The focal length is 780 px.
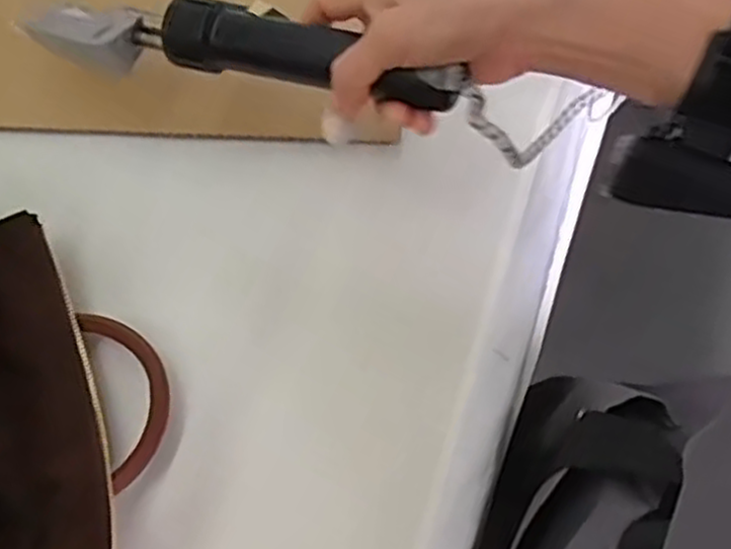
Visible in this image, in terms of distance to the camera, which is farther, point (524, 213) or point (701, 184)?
point (524, 213)

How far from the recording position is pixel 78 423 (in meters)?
0.401

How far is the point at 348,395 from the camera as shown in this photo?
43.7 centimetres

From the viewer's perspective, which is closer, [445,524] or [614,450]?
[614,450]

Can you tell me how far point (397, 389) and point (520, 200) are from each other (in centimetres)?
13.6

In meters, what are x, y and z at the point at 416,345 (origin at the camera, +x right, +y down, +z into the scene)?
(0.029, 0.041, 0.447)

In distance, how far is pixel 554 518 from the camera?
1.178ft

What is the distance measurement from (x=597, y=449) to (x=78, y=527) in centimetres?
25.3

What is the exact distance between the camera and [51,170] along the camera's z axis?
0.448m

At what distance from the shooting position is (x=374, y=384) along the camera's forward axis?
0.440m

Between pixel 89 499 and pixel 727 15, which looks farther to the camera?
pixel 89 499

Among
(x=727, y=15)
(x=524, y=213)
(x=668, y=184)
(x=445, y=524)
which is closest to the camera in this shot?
(x=727, y=15)

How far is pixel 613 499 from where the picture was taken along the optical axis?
34.0 cm

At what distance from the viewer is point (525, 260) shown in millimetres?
465

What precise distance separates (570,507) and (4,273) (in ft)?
1.063

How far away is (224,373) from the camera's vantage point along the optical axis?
0.427 metres

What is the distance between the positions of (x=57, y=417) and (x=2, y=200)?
131mm

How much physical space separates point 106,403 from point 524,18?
0.928 ft

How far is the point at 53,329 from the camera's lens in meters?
0.420

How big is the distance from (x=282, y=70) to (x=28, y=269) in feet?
0.594

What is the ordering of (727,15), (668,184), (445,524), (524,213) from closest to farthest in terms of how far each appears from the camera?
(727,15)
(668,184)
(445,524)
(524,213)

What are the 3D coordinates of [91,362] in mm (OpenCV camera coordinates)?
(-150, 48, 417)

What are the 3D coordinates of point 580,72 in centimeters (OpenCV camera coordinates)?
(9.9, -9.3, 36.7)
